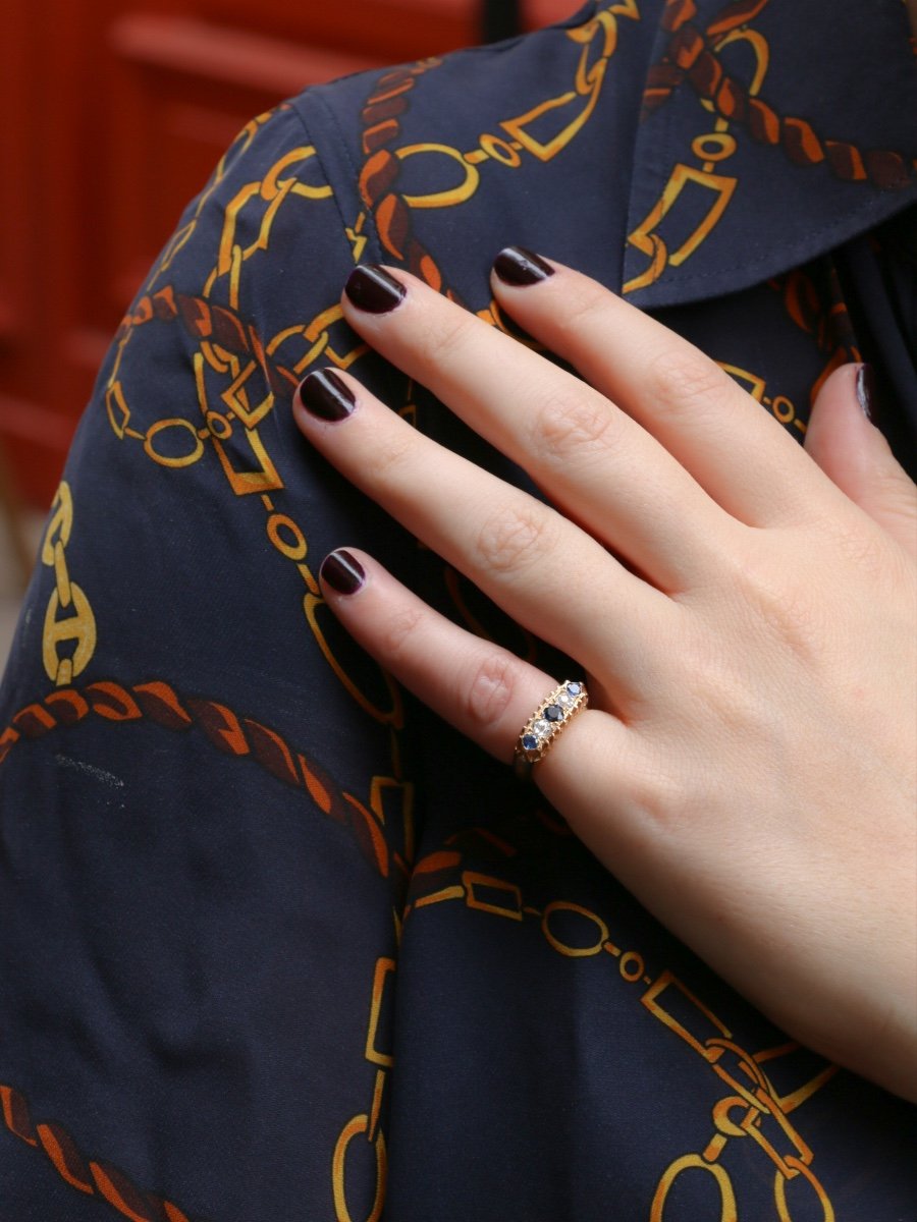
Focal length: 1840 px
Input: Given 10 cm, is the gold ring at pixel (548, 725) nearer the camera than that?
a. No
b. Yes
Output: a.
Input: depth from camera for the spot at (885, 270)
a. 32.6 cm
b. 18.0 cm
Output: a.
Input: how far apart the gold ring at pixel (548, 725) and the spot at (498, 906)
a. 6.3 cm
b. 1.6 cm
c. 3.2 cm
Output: c.
